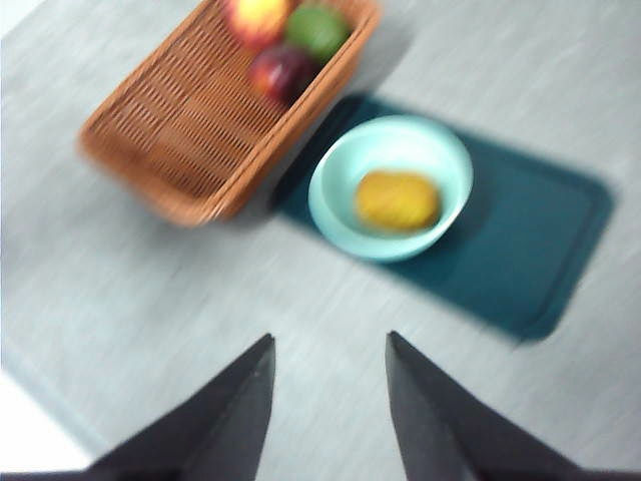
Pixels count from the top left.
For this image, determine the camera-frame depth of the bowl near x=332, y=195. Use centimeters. Looks like 38.2 centimeters.
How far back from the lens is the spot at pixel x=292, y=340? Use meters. I'd say 0.378 meters.
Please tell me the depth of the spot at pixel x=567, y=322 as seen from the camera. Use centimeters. It's 34.1 centimeters away.
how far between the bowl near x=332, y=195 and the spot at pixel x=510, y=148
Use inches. About 6.7 inches.
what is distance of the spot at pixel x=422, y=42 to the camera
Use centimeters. 48.8 centimeters from the camera.
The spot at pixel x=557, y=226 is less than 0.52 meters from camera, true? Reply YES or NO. YES
